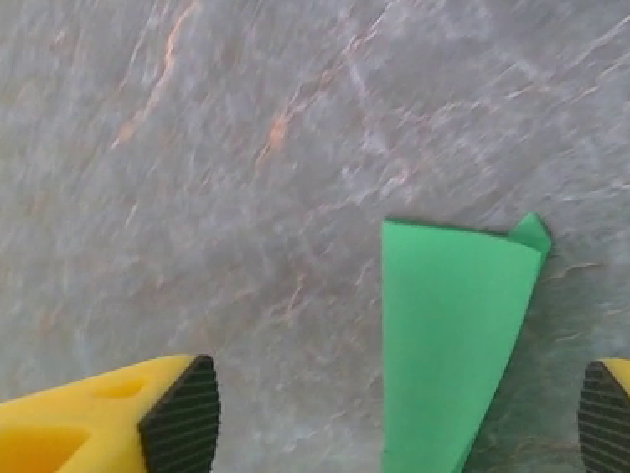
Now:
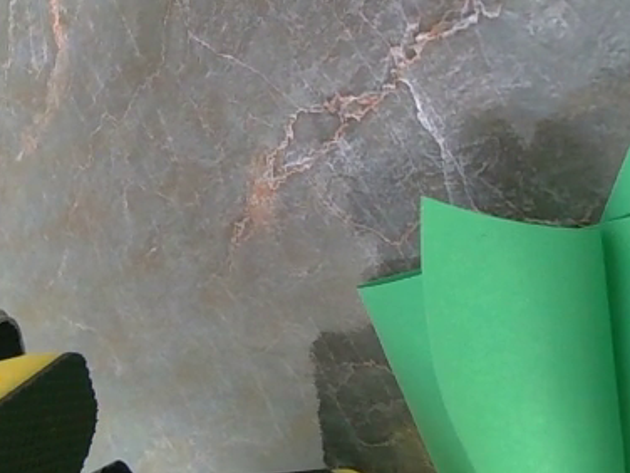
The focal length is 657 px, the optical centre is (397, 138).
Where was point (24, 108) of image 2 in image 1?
[128, 110]
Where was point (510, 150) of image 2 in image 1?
[384, 84]
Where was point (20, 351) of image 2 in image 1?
moved
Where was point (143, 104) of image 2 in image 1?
[217, 93]
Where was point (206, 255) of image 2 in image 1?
[241, 174]
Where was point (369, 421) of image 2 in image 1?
[318, 242]
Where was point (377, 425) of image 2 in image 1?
[322, 241]
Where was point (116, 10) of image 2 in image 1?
[211, 44]
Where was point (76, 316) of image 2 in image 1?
[132, 252]
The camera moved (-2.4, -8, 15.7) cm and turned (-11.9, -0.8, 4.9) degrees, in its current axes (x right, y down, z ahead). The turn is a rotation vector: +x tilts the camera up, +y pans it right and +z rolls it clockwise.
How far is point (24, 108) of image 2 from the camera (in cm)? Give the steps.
Same point in image 1: (128, 110)
Lens distortion: small
With the camera's turn undone = (128, 110) rotated by (11.9, 0.8, -4.9) degrees = (124, -6)
Parallax in y = -6 - 108 = -114 px
Pixels from centre = -6 - 138 = -144 px
Depth = (focal length * move down - pixels from centre * move ahead) / parallax = (657 * (-8) - (-144) * 15.7) / (-114) = (-5256 - (-2260.8)) / (-114) = -2995.2 / (-114) = 26.3 cm
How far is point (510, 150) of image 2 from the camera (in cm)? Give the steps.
Same point in image 1: (384, 84)
Lens distortion: small
With the camera's turn undone = (384, 84) rotated by (11.9, 0.8, -4.9) degrees = (382, -57)
Parallax in y = -57 - 150 = -207 px
Pixels from centre = -57 - 138 = -195 px
Depth = (focal length * move down - pixels from centre * move ahead) / parallax = (657 * (-8) - (-195) * 15.7) / (-207) = (-5256 - (-3061.5)) / (-207) = -2194.5 / (-207) = 10.6 cm
